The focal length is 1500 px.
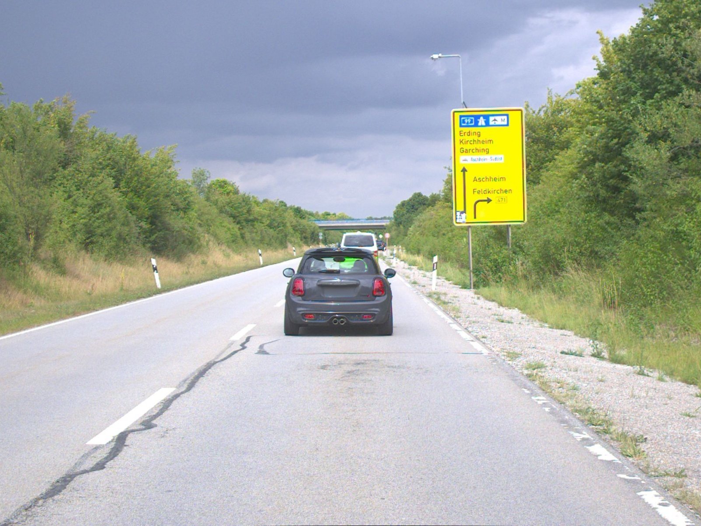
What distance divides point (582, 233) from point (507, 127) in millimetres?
8434

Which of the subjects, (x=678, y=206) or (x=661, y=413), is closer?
(x=661, y=413)

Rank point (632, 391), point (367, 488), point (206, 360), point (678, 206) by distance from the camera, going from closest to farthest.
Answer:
point (367, 488) < point (632, 391) < point (206, 360) < point (678, 206)

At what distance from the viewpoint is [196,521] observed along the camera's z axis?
26.7ft

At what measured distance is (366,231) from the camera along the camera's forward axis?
70.9 metres

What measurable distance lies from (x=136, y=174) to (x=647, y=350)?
55.7 metres

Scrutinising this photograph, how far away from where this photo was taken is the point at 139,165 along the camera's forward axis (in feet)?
243

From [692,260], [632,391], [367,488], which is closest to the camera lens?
[367,488]

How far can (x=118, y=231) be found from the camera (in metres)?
61.7

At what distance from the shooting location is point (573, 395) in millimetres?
14806

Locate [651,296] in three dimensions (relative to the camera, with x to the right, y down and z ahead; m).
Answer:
(5.94, 0.65, 29.56)

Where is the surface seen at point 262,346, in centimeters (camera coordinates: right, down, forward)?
(-128, 119, 2174)

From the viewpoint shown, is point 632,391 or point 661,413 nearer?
point 661,413

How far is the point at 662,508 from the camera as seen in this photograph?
336 inches

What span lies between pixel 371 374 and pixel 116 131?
6076 cm

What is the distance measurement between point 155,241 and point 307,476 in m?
62.0

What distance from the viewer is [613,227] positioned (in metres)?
38.0

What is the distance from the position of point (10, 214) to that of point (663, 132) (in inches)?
782

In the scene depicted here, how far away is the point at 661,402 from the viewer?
15.1m

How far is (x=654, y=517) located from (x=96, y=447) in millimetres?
4402

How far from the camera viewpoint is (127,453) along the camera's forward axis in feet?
34.8

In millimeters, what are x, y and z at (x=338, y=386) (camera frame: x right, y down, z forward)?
(-126, 1273, 15529)
